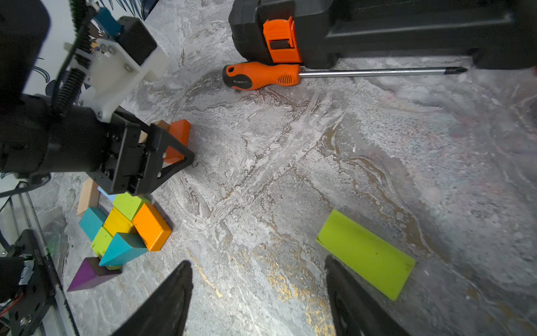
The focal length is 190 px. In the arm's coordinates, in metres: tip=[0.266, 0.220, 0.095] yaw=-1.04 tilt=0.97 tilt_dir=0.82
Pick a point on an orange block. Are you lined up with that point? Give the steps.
Orange block: at (152, 226)
Going straight down, the gripper lands at: (296, 267)
Gap right in the image ~ -0.177 m
Gap up in the image ~ 0.038 m
Image right, in the arm's axes = (cos(yaw), sin(yaw)) = (cos(-1.04), sin(-1.04)) = (0.506, -0.862)
Image up, in the arm's axes = (-sin(yaw), cos(yaw)) = (0.862, 0.506)
Move = gap right * image right + gap up * image up = -0.177 * (0.506, -0.862) + 0.038 * (0.862, 0.506) = (-0.057, 0.172) m
New position = tip + move = (0.266, 0.220) + (-0.057, 0.172) = (0.209, 0.392) m
Length of the move = sqrt((-0.057)**2 + 0.172**2) = 0.181 m
Lined up (within 0.02 m)? 0.181 >= 0.02, so no
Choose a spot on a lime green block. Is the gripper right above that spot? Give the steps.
Lime green block: at (381, 264)
Going straight down, the gripper lands at: (296, 267)
Gap right in the image ~ 0.063 m
Gap up in the image ~ 0.003 m
Image right, in the arm's axes = (cos(yaw), sin(yaw)) = (cos(-1.04), sin(-1.04)) = (0.506, -0.862)
Image up, in the arm's axes = (-sin(yaw), cos(yaw)) = (0.862, 0.506)
Move = gap right * image right + gap up * image up = 0.063 * (0.506, -0.862) + 0.003 * (0.862, 0.506) = (0.034, -0.053) m
New position = tip + move = (0.266, 0.220) + (0.034, -0.053) = (0.300, 0.167) m
Length of the move = sqrt(0.034**2 + (-0.053)**2) = 0.063 m
Lined up (within 0.02 m)? 0.063 >= 0.02, so no
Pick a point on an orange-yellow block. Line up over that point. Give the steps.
Orange-yellow block: at (118, 223)
Going straight down, the gripper lands at: (296, 267)
Gap right in the image ~ -0.245 m
Gap up in the image ~ 0.045 m
Image right, in the arm's axes = (cos(yaw), sin(yaw)) = (cos(-1.04), sin(-1.04)) = (0.506, -0.862)
Image up, in the arm's axes = (-sin(yaw), cos(yaw)) = (0.862, 0.506)
Move = gap right * image right + gap up * image up = -0.245 * (0.506, -0.862) + 0.045 * (0.862, 0.506) = (-0.085, 0.234) m
New position = tip + move = (0.266, 0.220) + (-0.085, 0.234) = (0.181, 0.454) m
Length of the move = sqrt((-0.085)**2 + 0.234**2) = 0.249 m
Lined up before moving (within 0.02 m)? 0.249 >= 0.02, so no
